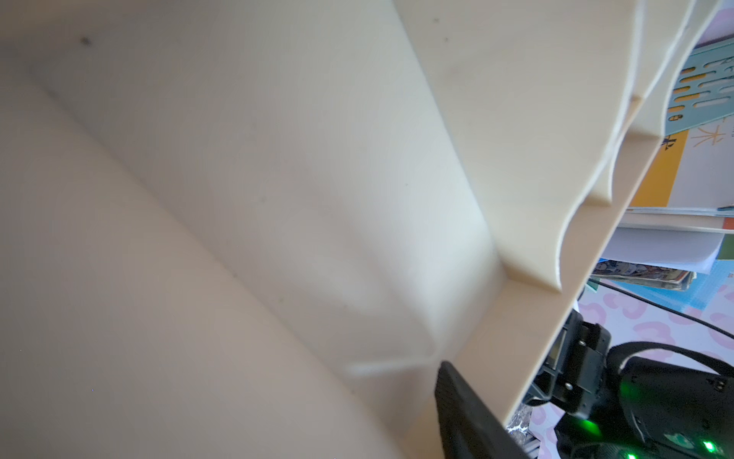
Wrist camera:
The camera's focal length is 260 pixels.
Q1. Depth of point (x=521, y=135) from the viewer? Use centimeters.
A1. 6.8 cm

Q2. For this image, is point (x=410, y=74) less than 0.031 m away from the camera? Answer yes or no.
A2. no

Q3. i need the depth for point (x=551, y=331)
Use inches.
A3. 3.9 in

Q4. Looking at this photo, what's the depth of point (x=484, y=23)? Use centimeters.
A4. 6.1 cm

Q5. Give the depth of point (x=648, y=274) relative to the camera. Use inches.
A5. 15.7 in

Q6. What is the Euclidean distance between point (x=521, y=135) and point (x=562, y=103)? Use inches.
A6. 0.4 in

